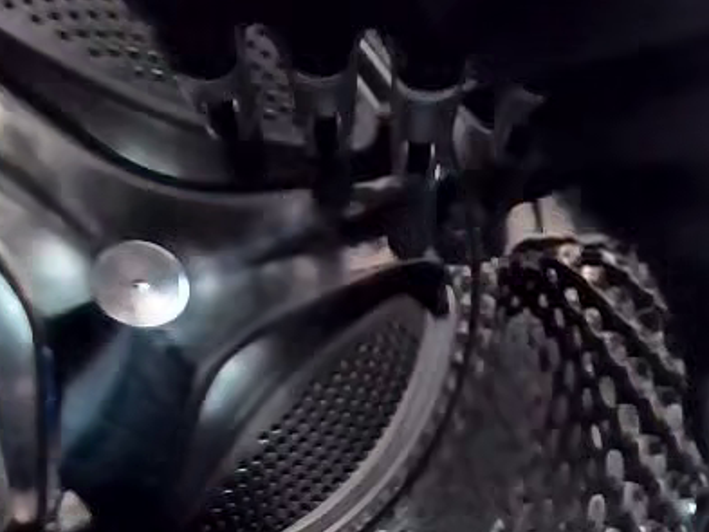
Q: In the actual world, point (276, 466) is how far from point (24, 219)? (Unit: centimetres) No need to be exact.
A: The distance of point (276, 466) from point (24, 219) is about 26 centimetres.
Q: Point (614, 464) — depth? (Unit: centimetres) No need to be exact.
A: In this image, the depth of point (614, 464) is roughly 26 centimetres.
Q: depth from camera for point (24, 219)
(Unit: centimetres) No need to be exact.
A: The camera is separated from point (24, 219) by 40 centimetres.
